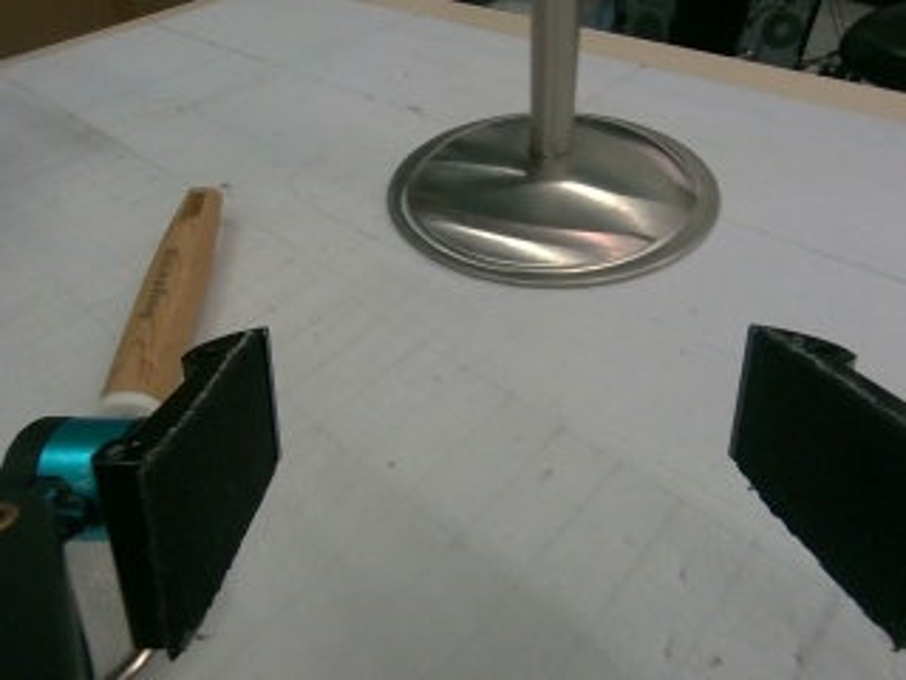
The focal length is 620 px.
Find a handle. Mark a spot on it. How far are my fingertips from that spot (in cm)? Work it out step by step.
Where the fingertips would meet: at (489, 375), depth ≈ 11.2 cm
Handle: at (165, 301), depth ≈ 21.4 cm
Ahead = object depth − fingertip depth = 21.4 − 11.2 = 10.2 cm
Right of the fingertips ≈ -10.5 cm
Down from the fingertips ≈ -2.0 cm
Straight-line distance = √(ahead² + right² + down²) = √(10.2² + (-10.5)² + (-2.0)²) = 14.8 cm
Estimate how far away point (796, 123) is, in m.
0.312
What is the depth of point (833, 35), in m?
1.480
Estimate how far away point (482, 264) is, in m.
0.239
